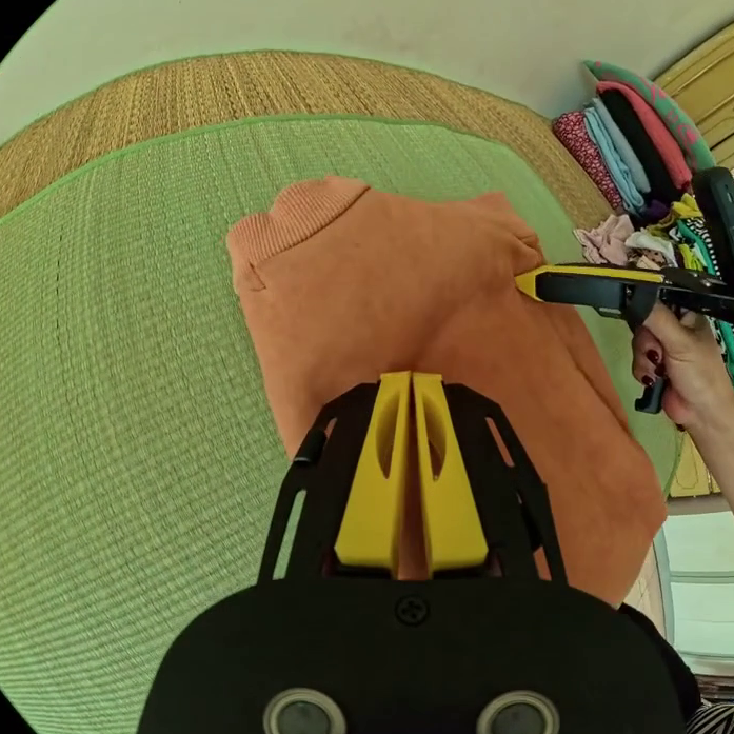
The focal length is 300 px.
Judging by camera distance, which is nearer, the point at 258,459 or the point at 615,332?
the point at 258,459

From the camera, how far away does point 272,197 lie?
26.7 cm

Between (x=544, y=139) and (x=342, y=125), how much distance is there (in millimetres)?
752

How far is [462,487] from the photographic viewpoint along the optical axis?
73 millimetres

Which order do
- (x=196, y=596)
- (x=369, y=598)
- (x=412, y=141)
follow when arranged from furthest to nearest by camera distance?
1. (x=412, y=141)
2. (x=196, y=596)
3. (x=369, y=598)

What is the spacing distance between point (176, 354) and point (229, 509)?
0.12 metres

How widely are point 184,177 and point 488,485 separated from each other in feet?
1.19

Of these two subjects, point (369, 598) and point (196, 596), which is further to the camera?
point (196, 596)

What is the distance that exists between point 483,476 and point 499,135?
77.0cm

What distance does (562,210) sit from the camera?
1.608ft

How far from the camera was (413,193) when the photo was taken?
12.97 inches

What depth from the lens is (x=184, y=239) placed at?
0.23 m

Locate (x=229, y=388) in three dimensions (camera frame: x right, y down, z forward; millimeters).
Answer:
(-99, 14, 201)

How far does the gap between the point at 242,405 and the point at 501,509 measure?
0.18 m

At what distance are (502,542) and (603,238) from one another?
713mm

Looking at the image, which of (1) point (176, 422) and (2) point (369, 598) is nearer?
(2) point (369, 598)

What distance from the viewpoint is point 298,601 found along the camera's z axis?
1.86 inches

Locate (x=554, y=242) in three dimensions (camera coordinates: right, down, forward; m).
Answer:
(0.316, -0.224, 0.422)

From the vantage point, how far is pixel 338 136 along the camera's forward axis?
12.84 inches

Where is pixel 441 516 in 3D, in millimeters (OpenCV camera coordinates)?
(18, 38, 67)

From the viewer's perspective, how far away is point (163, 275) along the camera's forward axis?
0.690ft

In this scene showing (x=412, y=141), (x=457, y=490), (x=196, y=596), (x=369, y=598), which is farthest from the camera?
(x=412, y=141)

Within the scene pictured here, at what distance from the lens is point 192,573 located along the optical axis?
0.15 m
